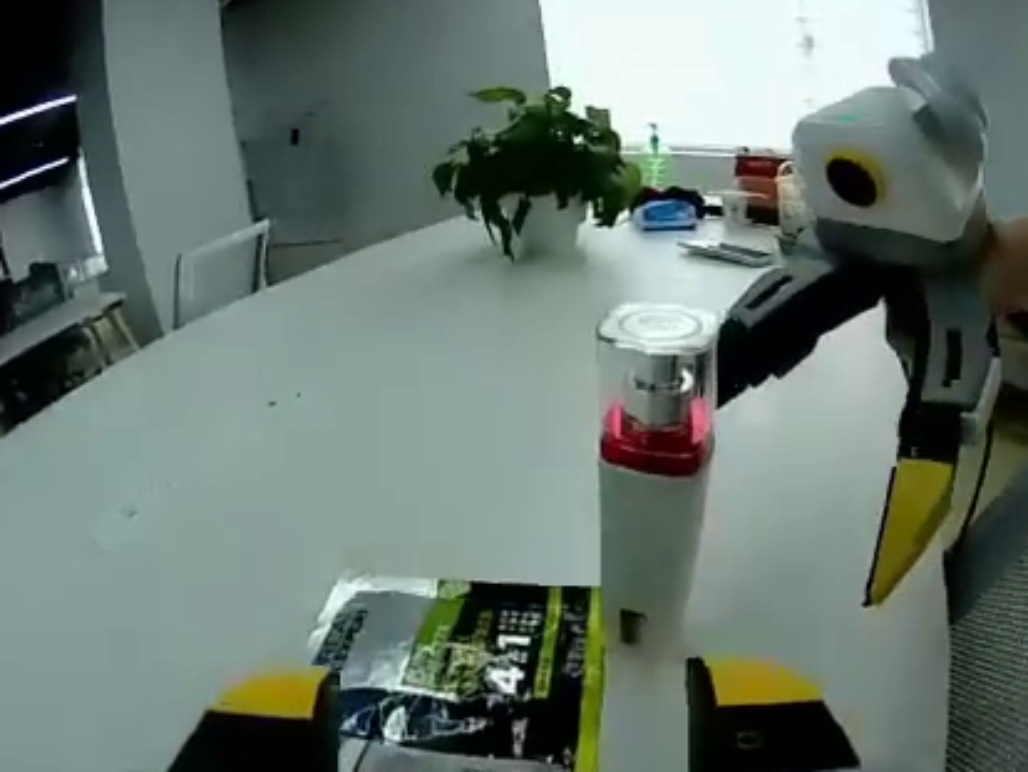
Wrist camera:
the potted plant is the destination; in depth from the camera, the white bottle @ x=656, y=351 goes farther
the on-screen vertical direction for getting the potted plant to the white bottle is down
